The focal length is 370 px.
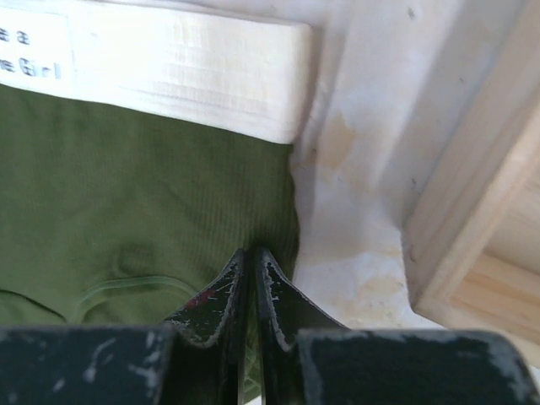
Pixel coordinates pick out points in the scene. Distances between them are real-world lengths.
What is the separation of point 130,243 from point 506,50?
0.159 meters

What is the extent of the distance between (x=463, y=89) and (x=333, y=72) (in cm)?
4.1

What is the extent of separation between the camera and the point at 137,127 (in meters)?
0.147

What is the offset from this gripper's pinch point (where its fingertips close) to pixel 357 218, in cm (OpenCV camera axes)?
(4.0, -1.5, -1.1)

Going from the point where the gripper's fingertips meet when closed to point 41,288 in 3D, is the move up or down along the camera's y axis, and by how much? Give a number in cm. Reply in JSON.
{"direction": "down", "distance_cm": 2.5}

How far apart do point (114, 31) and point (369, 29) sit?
9.0 centimetres

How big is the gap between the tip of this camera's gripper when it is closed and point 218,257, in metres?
0.016

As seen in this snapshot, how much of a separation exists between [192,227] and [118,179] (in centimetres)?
3.9

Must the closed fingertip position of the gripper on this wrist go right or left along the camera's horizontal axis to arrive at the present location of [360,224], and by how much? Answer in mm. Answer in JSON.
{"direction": "right", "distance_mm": 41}

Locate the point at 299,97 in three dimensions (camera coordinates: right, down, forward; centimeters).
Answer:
(1.0, -3.6, 12.6)

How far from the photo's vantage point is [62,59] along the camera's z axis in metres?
0.140

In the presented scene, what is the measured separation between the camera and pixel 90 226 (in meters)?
0.170

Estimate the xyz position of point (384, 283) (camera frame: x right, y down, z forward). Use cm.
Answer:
(4.5, 3.2, 14.4)

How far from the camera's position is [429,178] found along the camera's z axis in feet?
0.417

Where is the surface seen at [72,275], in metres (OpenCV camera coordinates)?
(-0.101, 0.037, 0.182)

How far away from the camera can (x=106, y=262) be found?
17.4cm

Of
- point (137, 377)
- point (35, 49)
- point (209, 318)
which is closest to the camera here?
point (137, 377)

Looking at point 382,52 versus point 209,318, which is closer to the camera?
point 209,318

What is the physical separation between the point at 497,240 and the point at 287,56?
94mm

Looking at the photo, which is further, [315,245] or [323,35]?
[315,245]

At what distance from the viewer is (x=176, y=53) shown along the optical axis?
0.129 m

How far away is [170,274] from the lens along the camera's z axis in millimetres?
165

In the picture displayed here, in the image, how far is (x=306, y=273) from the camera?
0.152m

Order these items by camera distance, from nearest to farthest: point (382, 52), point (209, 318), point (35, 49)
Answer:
point (209, 318) → point (382, 52) → point (35, 49)

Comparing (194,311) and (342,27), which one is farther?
(342,27)

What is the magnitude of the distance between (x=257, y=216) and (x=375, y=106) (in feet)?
0.193

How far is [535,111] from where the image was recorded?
72 millimetres
